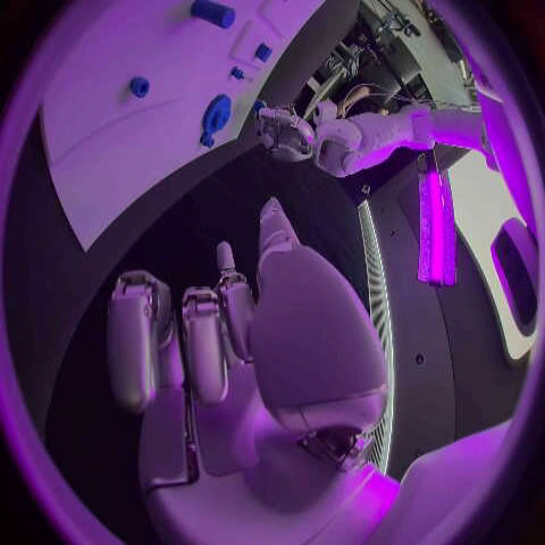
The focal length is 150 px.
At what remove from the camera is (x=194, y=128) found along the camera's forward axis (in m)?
0.185

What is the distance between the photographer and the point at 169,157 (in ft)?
0.590

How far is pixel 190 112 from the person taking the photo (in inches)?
5.98

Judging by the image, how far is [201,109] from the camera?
166mm

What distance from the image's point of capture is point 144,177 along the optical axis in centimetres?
15.6

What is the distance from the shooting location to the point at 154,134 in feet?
0.410

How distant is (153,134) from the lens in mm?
123
